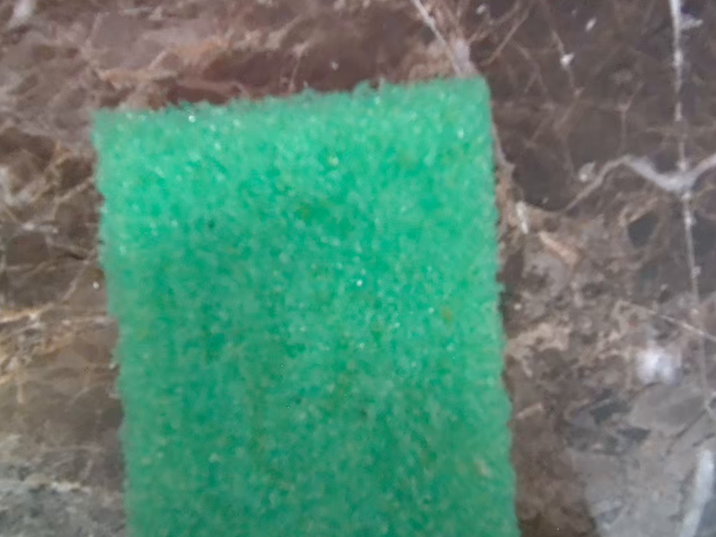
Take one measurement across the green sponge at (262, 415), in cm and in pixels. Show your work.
Actual size ≈ 6.7 cm
Opposite edges: (123, 425), (507, 398)
Size in the image = √((507 - 123)² + (425 - 398)²) = 385 px
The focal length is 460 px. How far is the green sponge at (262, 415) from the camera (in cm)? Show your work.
Depth = focal length × actual size / size in the image = 460 × 6.7 / 385 = 8.0 cm
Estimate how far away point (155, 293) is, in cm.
8.0
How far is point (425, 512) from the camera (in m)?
0.078
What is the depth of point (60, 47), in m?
0.099
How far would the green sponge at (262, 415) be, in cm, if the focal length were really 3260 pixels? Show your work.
Depth = focal length × actual size / size in the image = 3260 × 6.7 / 385 = 56.7 cm
